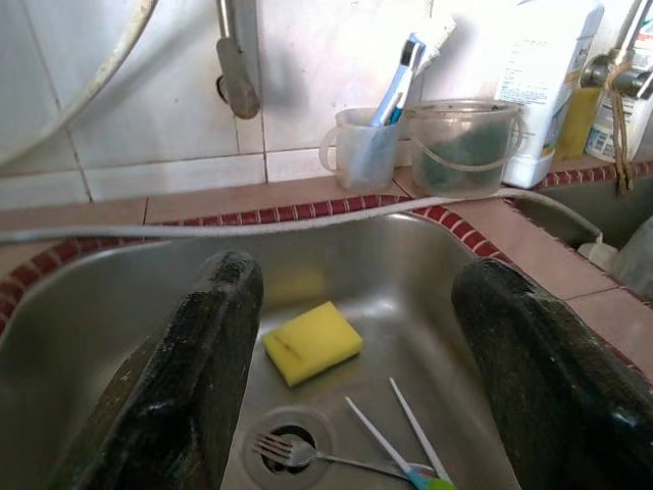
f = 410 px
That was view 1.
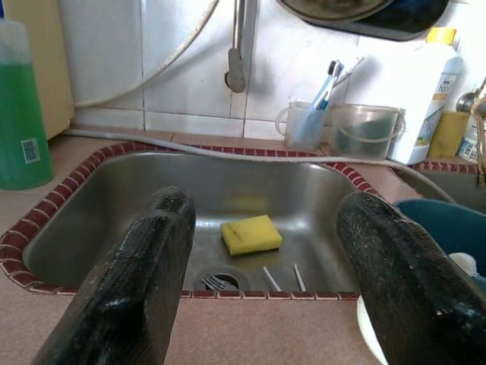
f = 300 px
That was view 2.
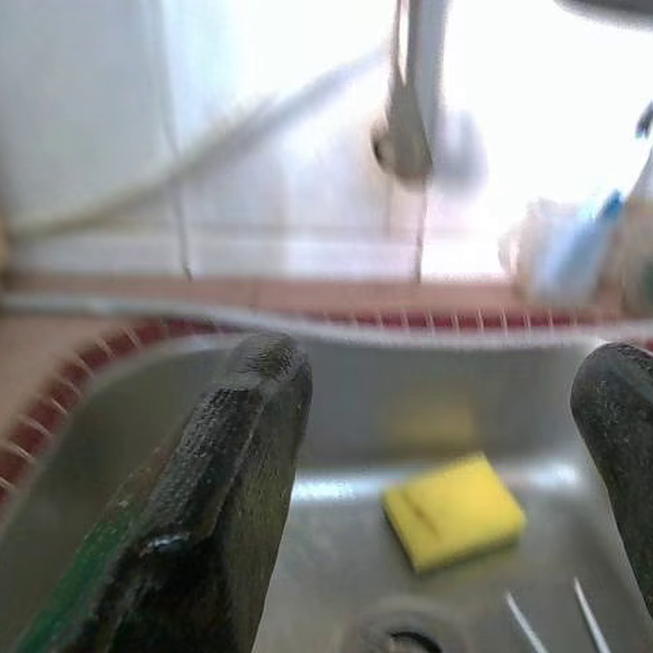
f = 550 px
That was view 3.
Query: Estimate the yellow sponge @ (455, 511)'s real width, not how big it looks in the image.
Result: Looks like 0.10 m.
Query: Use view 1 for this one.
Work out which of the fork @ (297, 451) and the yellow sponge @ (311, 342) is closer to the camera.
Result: Pretty sure it's the fork.
